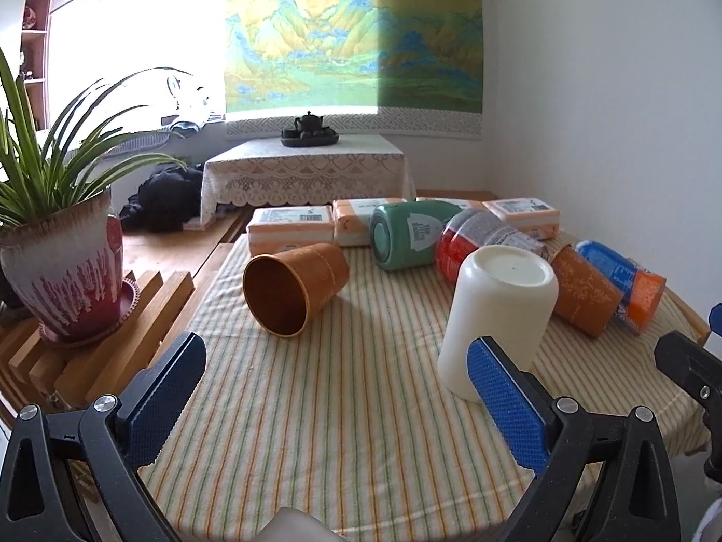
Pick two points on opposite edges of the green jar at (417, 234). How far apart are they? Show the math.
Real size ≈ 7.5 cm
Endpoints: (413, 200), (421, 265)
Size in the image = √((421 - 413)² + (265 - 200)²) = 65 px
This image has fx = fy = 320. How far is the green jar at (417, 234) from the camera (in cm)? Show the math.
Distance from the camera = focal length · real size / size in the image = 320 · 7.5 / 65 = 36.9 cm
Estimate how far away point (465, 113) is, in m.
1.63
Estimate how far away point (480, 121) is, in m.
1.65
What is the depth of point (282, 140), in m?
1.28
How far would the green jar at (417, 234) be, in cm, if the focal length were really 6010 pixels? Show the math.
Distance from the camera = focal length · real size / size in the image = 6010 · 7.5 / 65 = 693.5 cm
